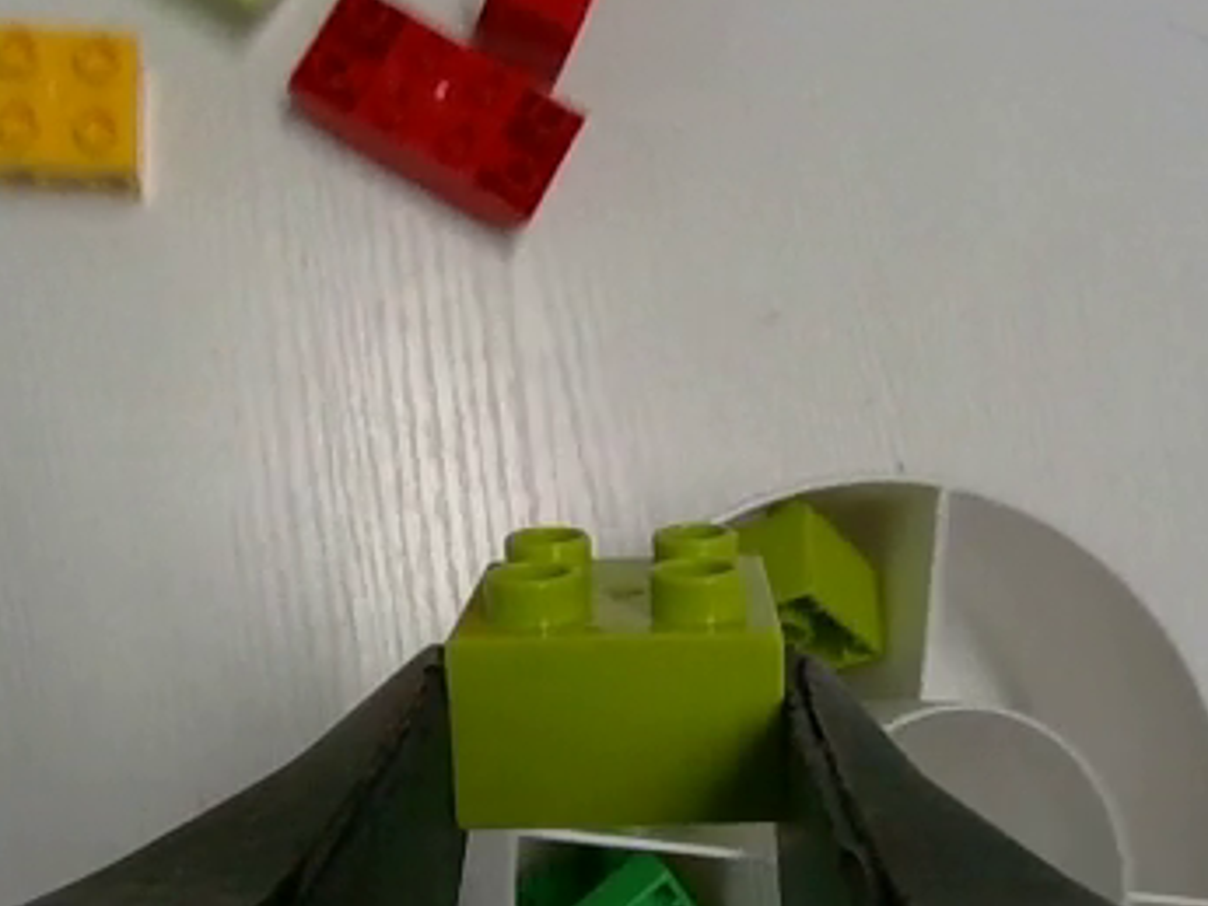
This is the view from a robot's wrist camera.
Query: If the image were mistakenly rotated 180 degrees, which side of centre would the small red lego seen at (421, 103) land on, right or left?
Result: right
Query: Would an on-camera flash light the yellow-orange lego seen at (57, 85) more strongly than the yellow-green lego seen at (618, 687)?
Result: no
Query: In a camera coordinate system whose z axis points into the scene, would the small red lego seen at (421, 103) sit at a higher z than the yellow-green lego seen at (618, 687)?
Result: yes
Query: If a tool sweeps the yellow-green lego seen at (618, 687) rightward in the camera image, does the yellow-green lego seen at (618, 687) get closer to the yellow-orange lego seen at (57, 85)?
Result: no
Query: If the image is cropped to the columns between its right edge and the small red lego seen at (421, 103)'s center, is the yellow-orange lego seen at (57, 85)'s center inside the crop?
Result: no
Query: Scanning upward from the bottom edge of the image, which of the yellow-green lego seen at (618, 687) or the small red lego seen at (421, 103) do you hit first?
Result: the yellow-green lego
